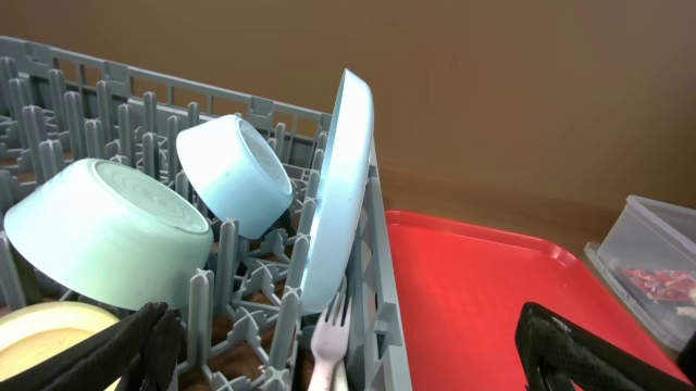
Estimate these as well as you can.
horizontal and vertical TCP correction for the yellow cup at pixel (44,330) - Left: 5.8 in and down: 2.4 in
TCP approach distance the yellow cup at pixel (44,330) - 2.0 in
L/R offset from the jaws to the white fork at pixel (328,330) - Left: 0.5 in
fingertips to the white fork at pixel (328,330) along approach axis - 4.5 in
